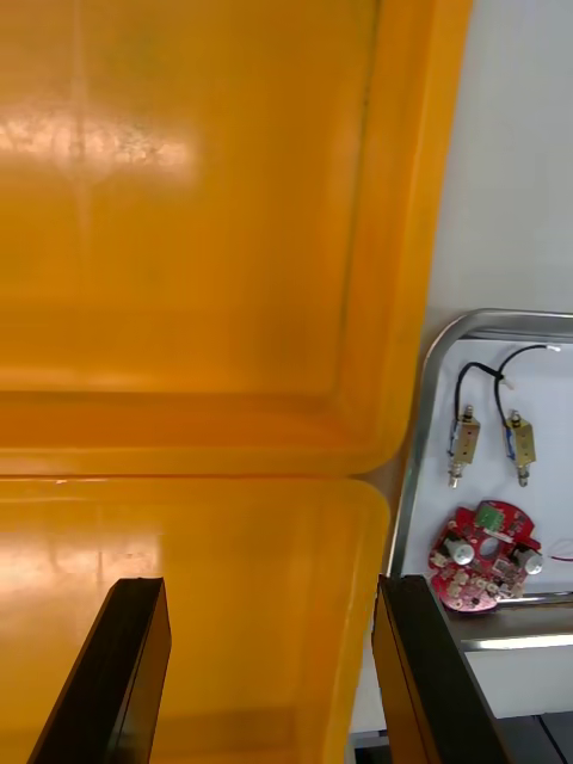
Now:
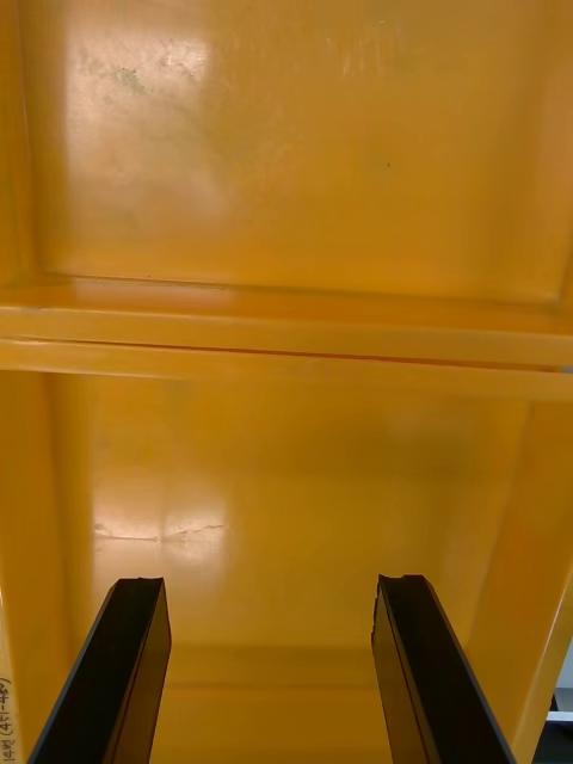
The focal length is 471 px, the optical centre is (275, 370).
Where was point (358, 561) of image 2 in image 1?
[175, 635]
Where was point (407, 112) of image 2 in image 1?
[167, 233]
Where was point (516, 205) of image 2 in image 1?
[281, 312]
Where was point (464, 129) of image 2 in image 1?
[223, 247]
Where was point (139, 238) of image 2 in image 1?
out of view
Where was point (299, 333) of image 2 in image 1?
[41, 458]
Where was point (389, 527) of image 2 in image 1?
[201, 602]
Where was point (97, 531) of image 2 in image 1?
out of view
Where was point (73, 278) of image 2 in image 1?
out of view
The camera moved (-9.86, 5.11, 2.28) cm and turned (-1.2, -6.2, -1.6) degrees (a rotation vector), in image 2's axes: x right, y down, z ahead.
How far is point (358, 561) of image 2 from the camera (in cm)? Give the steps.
Match in image 1: (175, 635)
Lens distortion: small
Corrected for the turn = (175, 635) rotated by (1.2, 6.2, 1.6) degrees = (221, 616)
Shift in x = 221 - 358 = -137 px
Pixels from centre = 221 - 275 = -54 px
Depth = (focal length · move right - pixels from centre · move ahead) / shift = (471 · (-9.86) - (-54) · 2.28) / (-137) = (-4644.06 - (-123.12)) / (-137) = -4520.94 / (-137) = 33.0 cm
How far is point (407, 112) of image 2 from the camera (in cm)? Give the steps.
Match in image 1: (167, 233)
Lens distortion: small
Corrected for the turn = (167, 233) rotated by (1.2, 6.2, 1.6) degrees = (223, 223)
Shift in x = 223 - 407 = -184 px
Pixels from centre = 223 - 275 = -52 px
Depth = (focal length · move right - pixels from centre · move ahead) / shift = (471 · (-9.86) - (-52) · 2.28) / (-184) = (-4644.06 - (-118.56)) / (-184) = -4525.5 / (-184) = 24.6 cm
